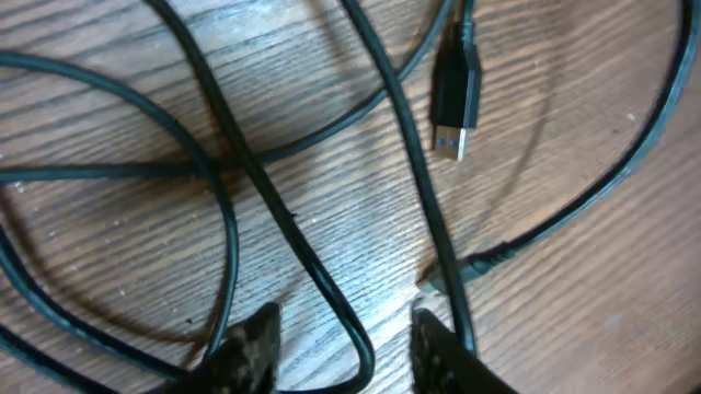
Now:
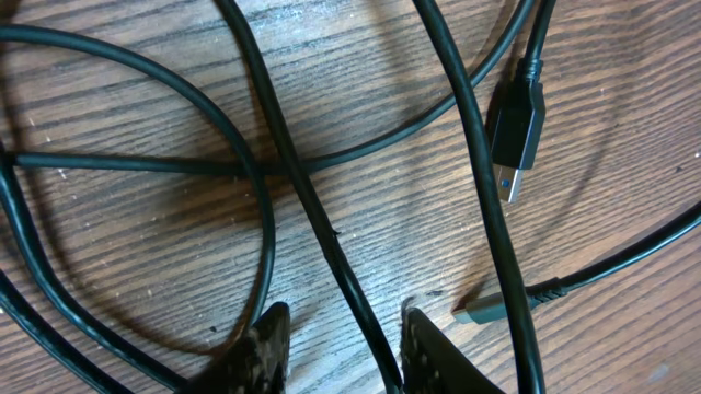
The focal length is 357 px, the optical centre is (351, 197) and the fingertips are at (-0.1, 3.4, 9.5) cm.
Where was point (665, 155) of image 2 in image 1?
[600, 119]
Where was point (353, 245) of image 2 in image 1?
[314, 230]
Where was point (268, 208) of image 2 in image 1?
[227, 204]
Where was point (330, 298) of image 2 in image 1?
[298, 281]
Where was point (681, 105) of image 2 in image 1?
[611, 71]
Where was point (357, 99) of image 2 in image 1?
[303, 90]
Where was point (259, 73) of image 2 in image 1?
[205, 75]
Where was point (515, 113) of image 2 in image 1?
[454, 77]
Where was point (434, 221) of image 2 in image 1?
[390, 200]
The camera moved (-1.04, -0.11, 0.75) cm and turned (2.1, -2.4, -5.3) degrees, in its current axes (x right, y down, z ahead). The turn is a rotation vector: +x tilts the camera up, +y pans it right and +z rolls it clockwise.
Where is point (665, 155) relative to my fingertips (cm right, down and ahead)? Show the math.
Match in image 1: (600, 119)
Lens distortion: small
With the camera's turn undone = (600, 119) rotated by (-2.1, 2.4, 5.3) degrees = (627, 155)
Shift in x = 627 - 665 = -38 px
Pixels from centre = 627 - 351 = 276 px
Depth = (focal length × move right - pixels from centre × move ahead) / shift = (357 × (-1.04) - 276 × 0.75) / (-38) = (-371.28 - 207) / (-38) = -578.28 / (-38) = 15.2 cm
Right of the camera = (x - centre x) × depth / focal length = (665 - 351) × 15.2 / 357 = 13.4 cm
Down from the camera = (y - centre y) × depth / focal length = (155 - 197) × 15.2 / 357 = -1.8 cm
From the fingertips = (right, down, depth) - fingertips = (13.4, -1.8, 15.2) - (-0.1, 3.4, 9.5) = (13.5, -5.2, 5.7) cm
Between the fingers? no
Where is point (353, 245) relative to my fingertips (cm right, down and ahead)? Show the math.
Match in image 1: (314, 230)
Lens distortion: small
With the camera's turn undone = (314, 230) rotated by (-2.1, 2.4, 5.3) degrees = (325, 240)
Shift in x = 325 - 353 = -28 px
Pixels from centre = 325 - 351 = -26 px
Depth = (focal length × move right - pixels from centre × move ahead) / shift = (357 × (-1.04) - (-26) × 0.75) / (-28) = (-371.28 - (-19.5)) / (-28) = -351.78 / (-28) = 12.6 cm
Right of the camera = (x - centre x) × depth / focal length = (353 - 351) × 12.6 / 357 = 0.1 cm
Down from the camera = (y - centre y) × depth / focal length = (245 - 197) × 12.6 / 357 = 1.7 cm
From the fingertips = (right, down, depth) - fingertips = (0.1, 1.7, 12.6) - (-0.1, 3.4, 9.5) = (0.2, -1.7, 3.1) cm
Between the fingers? no
